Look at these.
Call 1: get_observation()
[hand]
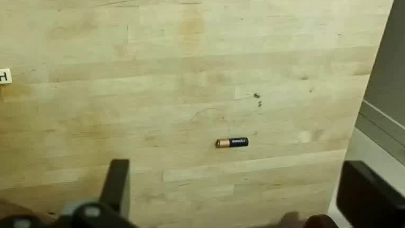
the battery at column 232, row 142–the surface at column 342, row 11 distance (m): 0.244
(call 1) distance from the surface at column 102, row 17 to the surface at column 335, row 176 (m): 0.508
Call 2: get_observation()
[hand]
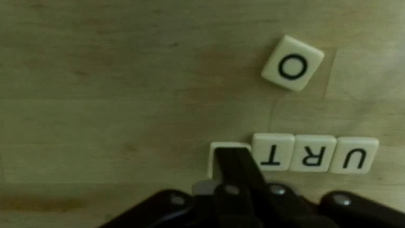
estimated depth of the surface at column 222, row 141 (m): 0.181
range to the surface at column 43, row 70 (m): 0.155
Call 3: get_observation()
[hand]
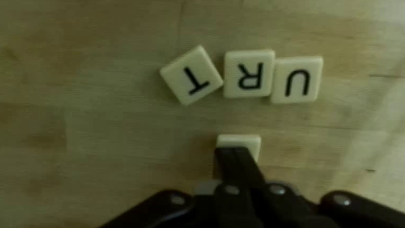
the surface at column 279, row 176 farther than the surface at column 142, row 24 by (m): 0.045
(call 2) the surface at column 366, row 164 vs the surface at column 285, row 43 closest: surface at column 285, row 43
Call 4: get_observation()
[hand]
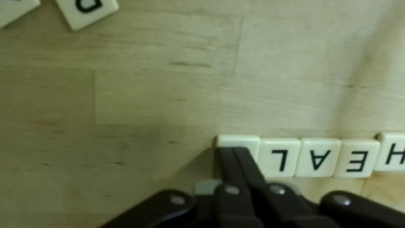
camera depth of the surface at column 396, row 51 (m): 0.171
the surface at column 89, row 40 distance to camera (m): 0.144
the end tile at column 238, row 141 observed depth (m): 0.172
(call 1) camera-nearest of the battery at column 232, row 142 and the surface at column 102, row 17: surface at column 102, row 17
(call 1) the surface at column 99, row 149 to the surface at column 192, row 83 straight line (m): 0.166
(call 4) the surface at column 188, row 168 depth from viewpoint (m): 0.175
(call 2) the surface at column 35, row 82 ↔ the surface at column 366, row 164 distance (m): 0.154
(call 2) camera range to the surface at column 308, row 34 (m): 0.160
